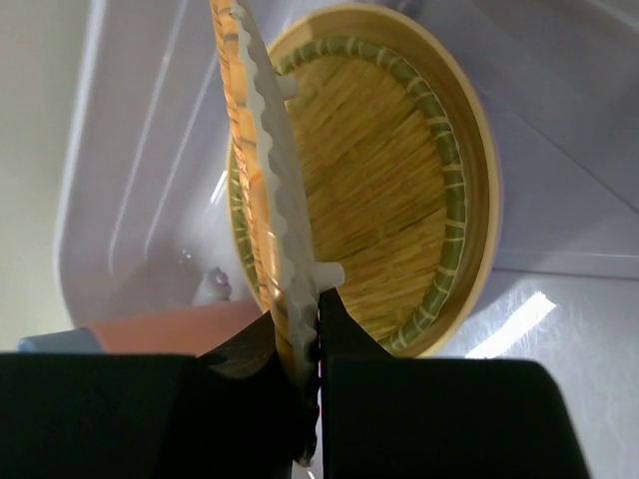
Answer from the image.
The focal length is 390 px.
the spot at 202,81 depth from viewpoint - 27 cm
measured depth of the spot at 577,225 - 17 cm
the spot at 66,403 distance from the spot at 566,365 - 20 cm
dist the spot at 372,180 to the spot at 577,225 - 10 cm
